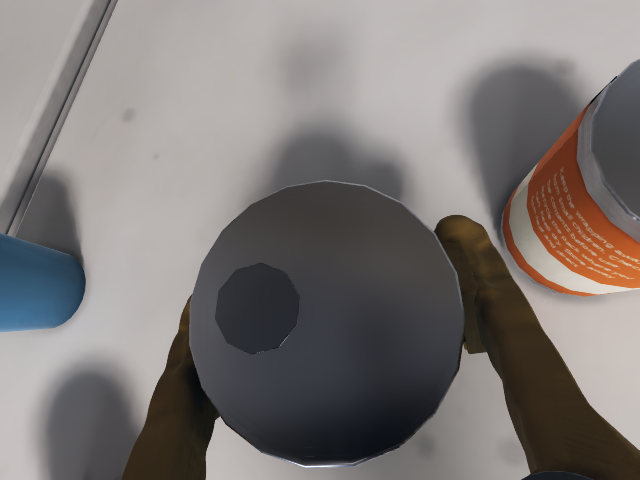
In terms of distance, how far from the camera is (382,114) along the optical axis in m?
0.246

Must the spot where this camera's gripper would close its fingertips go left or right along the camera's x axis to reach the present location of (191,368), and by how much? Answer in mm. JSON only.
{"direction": "left", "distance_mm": 41}

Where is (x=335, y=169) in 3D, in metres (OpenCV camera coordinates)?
(0.010, -0.048, 0.243)

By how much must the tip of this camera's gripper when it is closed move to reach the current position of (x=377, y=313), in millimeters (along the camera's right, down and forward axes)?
(10, 1, -45)

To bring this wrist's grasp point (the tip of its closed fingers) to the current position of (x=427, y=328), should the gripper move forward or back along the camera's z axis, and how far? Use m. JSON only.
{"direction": "back", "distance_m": 0.048}

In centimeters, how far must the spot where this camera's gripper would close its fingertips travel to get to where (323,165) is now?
13.1

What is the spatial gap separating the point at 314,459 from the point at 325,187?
68mm

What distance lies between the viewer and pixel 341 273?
0.094 metres

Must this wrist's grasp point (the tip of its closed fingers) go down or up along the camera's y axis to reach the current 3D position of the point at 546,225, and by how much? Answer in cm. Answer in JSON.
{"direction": "up", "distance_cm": 2.4}

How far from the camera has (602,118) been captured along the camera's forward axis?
11.4 centimetres

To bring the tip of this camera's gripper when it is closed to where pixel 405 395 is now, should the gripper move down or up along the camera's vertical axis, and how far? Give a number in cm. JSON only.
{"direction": "down", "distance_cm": 1.8}

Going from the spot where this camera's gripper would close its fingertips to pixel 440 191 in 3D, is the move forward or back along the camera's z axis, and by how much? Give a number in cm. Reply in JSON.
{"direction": "forward", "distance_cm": 9.1}

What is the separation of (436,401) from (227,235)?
2.69 inches

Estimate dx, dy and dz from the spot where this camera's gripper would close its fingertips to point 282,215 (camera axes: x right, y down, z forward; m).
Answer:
(-0.015, -0.025, -0.034)

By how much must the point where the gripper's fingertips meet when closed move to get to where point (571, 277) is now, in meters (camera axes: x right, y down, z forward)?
(0.109, -0.001, 0.029)

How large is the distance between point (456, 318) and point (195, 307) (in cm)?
6.8

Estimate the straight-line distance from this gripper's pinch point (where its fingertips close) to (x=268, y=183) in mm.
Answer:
136

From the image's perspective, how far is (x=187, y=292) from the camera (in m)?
0.244

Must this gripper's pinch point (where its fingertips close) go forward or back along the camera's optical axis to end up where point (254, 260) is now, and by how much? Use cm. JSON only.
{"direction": "back", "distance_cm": 3.5}

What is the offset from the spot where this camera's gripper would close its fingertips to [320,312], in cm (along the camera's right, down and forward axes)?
(-0.5, 0.1, -4.2)
